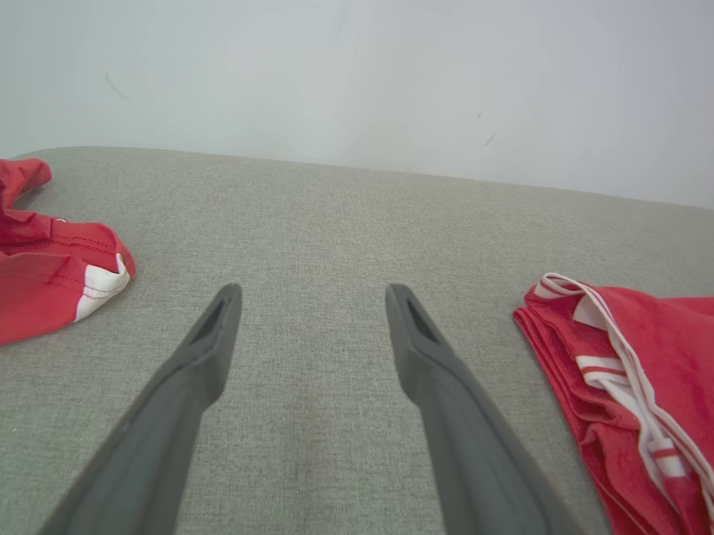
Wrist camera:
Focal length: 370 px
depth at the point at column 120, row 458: 54 mm
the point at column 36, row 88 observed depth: 433 mm
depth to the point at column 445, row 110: 552 mm
